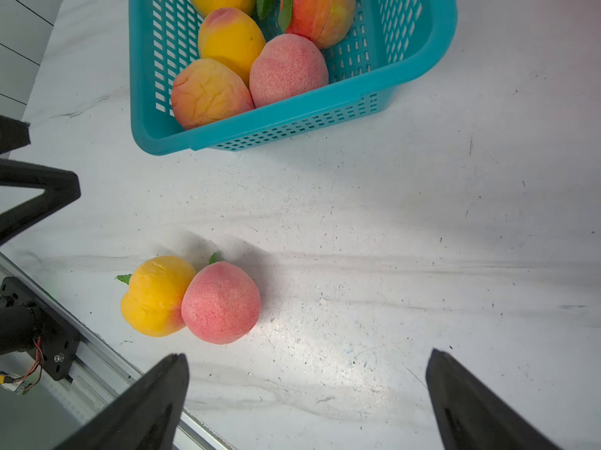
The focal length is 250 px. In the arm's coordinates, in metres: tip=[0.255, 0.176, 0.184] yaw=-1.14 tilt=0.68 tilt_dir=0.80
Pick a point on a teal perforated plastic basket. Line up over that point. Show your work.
Teal perforated plastic basket: pixel (398, 39)
Spot straight below the gripper: (355, 307)
Offset right in the image ≈ 0.049 m
Offset up in the image ≈ 0.225 m
Image right, in the arm's axes = (cos(yaw), sin(yaw)) = (cos(-1.14), sin(-1.14)) = (0.418, -0.909)
Image up, in the arm's axes = (-sin(yaw), cos(yaw)) = (0.909, 0.418)
Move = offset right × image right + offset up × image up = 0.049 × (0.418, -0.909) + 0.225 × (0.909, 0.418) = (0.225, 0.050) m
Goal = tip + move = (0.255, 0.176) + (0.225, 0.050) = (0.480, 0.226) m
Distance to move = √(0.225² + 0.050²) = 0.230 m
Lined up before moving (within 0.02 m)? 0.230 ≥ 0.02, so no
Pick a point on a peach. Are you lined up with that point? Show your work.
Peach: pixel (210, 94)
Spot straight below the gripper: (355, 307)
Offset right in the image ≈ -0.110 m
Offset up in the image ≈ 0.174 m
Image right, in the arm's axes = (cos(yaw), sin(yaw)) = (cos(-1.14), sin(-1.14)) = (0.418, -0.909)
Image up, in the arm's axes = (-sin(yaw), cos(yaw)) = (0.909, 0.418)
Move = offset right × image right + offset up × image up = -0.110 × (0.418, -0.909) + 0.174 × (0.909, 0.418) = (0.112, 0.173) m
Goal = tip + move = (0.255, 0.176) + (0.112, 0.173) = (0.367, 0.349) m
Distance to move = √(0.112² + 0.173²) = 0.206 m
Lined up (within 0.02 m)? 0.206 ≥ 0.02, so no
